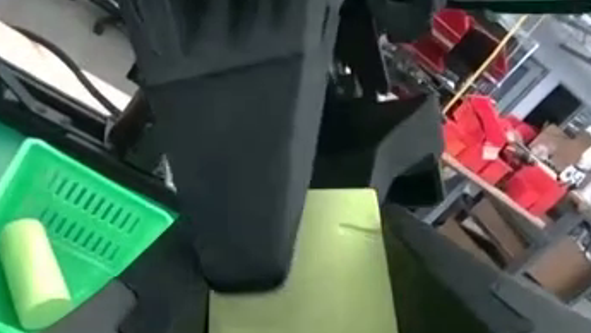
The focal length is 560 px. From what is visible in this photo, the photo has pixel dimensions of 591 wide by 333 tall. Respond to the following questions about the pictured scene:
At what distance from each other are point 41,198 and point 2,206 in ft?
0.143

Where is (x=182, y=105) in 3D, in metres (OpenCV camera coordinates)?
(-0.018, -0.009, 0.083)

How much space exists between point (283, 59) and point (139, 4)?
0.097ft

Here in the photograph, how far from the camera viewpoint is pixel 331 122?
0.455 ft

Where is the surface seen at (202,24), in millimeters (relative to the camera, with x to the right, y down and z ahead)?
(-15, -23, 88)

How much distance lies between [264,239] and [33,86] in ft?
1.398

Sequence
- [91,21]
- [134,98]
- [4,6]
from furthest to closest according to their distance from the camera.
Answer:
[91,21]
[4,6]
[134,98]

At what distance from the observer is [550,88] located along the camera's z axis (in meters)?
3.657

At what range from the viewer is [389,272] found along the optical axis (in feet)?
0.299

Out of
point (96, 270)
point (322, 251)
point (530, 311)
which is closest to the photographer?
point (530, 311)

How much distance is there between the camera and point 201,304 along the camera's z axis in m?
0.080

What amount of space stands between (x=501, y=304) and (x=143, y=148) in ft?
1.367

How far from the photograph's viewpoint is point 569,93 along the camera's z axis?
3781 mm

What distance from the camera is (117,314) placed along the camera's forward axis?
0.062m

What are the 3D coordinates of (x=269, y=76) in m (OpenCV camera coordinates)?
(-0.004, -0.014, 0.082)

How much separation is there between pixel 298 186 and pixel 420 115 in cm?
7.8

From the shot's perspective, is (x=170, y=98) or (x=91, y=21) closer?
(x=170, y=98)

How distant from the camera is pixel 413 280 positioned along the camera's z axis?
8.3 centimetres

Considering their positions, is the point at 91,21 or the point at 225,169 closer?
the point at 225,169

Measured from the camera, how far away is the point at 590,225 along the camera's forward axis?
3085 mm

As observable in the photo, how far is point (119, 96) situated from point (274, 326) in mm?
507

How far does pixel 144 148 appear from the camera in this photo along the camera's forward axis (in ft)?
1.502

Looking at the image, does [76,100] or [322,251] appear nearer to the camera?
[322,251]
